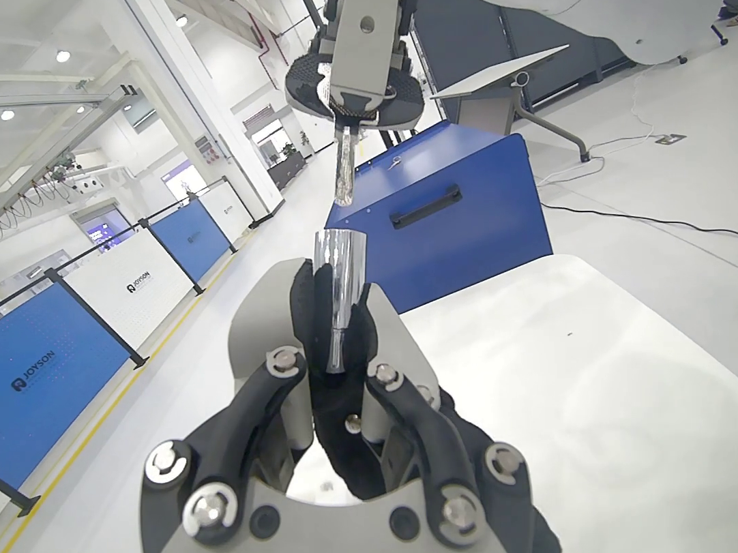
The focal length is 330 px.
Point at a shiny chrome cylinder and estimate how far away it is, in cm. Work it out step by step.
Pixel: (338, 248)
Edge pixels: (339, 229), (339, 372)
Apparent size = 372 - 229 = 143 px
Physical size ≈ 5.1 cm
Depth = focal length · physical size / apparent size = 330 · 5.1 / 143 = 11.8 cm
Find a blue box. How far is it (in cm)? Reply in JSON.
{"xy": [447, 211], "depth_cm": 63.5}
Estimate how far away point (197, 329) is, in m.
3.249
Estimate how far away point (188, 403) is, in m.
2.101
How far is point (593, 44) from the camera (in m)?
3.257
